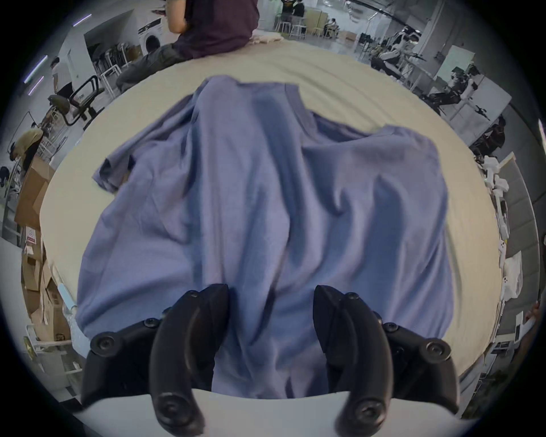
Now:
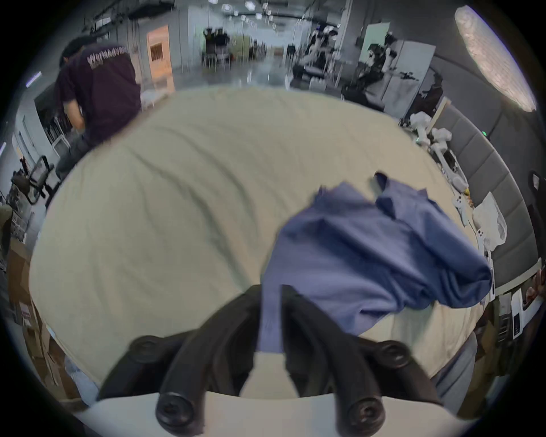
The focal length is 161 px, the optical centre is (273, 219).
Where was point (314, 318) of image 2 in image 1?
on the gripper
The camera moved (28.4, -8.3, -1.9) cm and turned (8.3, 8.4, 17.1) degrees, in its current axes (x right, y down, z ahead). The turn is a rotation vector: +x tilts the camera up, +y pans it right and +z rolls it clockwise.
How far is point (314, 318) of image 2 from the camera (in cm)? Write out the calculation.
Same point in image 1: it moves with the camera, so can't triangulate
Depth ≈ 6.7 cm
